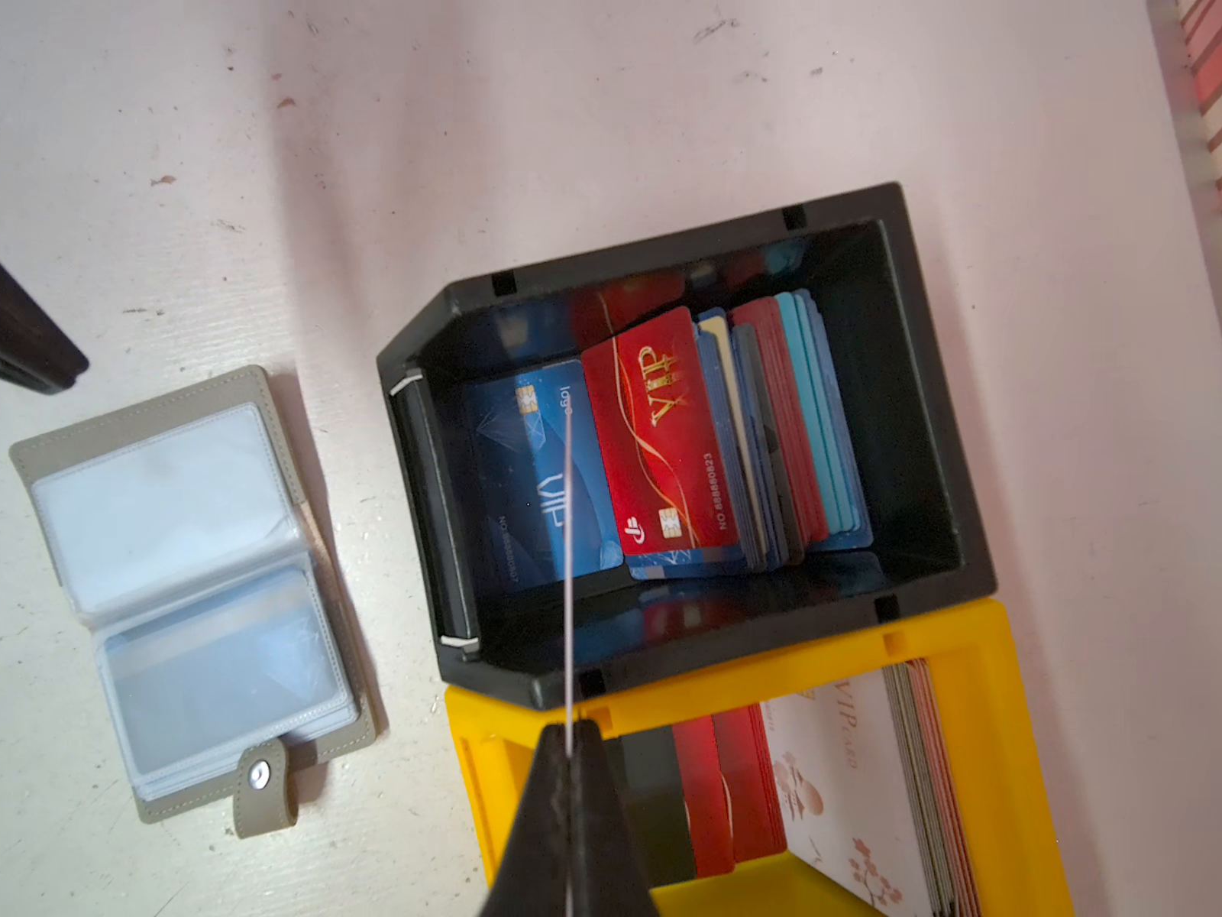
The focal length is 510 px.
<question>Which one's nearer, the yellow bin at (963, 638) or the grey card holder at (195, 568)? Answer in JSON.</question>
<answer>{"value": "yellow bin"}</answer>
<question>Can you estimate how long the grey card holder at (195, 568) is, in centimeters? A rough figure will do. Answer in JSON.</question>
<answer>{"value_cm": 17}</answer>
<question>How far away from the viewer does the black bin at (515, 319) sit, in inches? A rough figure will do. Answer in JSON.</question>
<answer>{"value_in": 7}</answer>
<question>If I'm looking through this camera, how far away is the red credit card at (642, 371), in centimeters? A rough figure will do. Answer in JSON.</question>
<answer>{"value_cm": 21}</answer>
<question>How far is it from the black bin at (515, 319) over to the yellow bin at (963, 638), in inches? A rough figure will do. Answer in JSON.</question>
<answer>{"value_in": 7}</answer>
